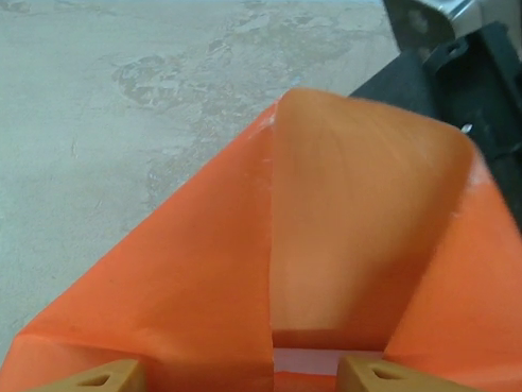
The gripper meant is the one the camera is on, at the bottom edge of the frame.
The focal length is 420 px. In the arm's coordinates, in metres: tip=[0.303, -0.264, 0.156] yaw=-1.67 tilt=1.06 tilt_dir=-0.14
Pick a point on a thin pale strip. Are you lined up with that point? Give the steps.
Thin pale strip: at (325, 362)
Going straight down, the gripper lands at: (239, 375)
Gap right in the image ≈ 0.021 m
Gap up in the image ≈ 0.003 m
Image right, in the arm's axes = (cos(yaw), sin(yaw)) = (cos(-1.67), sin(-1.67)) = (-0.099, -0.995)
Image up, in the arm's axes = (-sin(yaw), cos(yaw)) = (0.995, -0.099)
Move = gap right × image right + gap up × image up = 0.021 × (-0.099, -0.995) + 0.003 × (0.995, -0.099) = (0.001, -0.021) m
Goal = tip + move = (0.303, -0.264) + (0.001, -0.021) = (0.304, -0.285) m
Distance to move = √(0.001² + (-0.021)²) = 0.021 m
Lined up (within 0.02 m)? 0.021 ≥ 0.02, so no
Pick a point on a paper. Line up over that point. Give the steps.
Paper: at (220, 292)
Going straight down, the gripper lands at: (239, 375)
Gap right in the image ≈ -0.004 m
Gap up in the image ≈ 0.014 m
Image right, in the arm's axes = (cos(yaw), sin(yaw)) = (cos(-1.67), sin(-1.67)) = (-0.099, -0.995)
Image up, in the arm's axes = (-sin(yaw), cos(yaw)) = (0.995, -0.099)
Move = gap right × image right + gap up × image up = -0.004 × (-0.099, -0.995) + 0.014 × (0.995, -0.099) = (0.014, 0.003) m
Goal = tip + move = (0.303, -0.264) + (0.014, 0.003) = (0.317, -0.261) m
Distance to move = √(0.014² + 0.003²) = 0.014 m
Lined up to begin with (within 0.02 m)? 0.014 < 0.02, so yes
